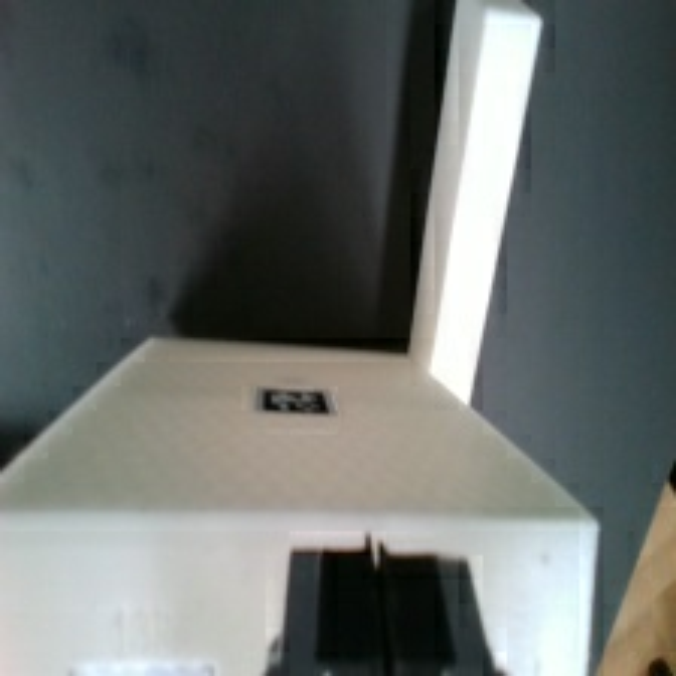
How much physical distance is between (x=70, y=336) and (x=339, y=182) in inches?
4.97

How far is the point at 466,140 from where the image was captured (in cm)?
17.8

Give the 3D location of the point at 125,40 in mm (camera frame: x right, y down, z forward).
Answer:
(-82, -62, 180)

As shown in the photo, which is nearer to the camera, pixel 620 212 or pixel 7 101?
pixel 7 101

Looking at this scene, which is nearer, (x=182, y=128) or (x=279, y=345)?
(x=182, y=128)

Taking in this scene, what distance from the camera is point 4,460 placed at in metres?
0.230

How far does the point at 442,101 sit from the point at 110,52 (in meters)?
0.131

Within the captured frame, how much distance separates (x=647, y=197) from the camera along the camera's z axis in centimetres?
22.5

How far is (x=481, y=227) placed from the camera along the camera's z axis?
7.32 inches

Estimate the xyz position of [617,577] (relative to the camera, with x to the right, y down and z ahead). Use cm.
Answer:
(17.2, 8.7, 30.0)

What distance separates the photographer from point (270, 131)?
196 mm

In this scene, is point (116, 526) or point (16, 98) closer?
point (116, 526)

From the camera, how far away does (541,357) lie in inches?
9.67

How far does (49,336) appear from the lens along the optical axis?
8.39 inches

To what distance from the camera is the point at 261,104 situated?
193mm

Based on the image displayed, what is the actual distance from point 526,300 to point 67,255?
20.9 cm

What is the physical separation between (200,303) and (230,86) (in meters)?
0.058

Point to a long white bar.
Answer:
(484, 182)
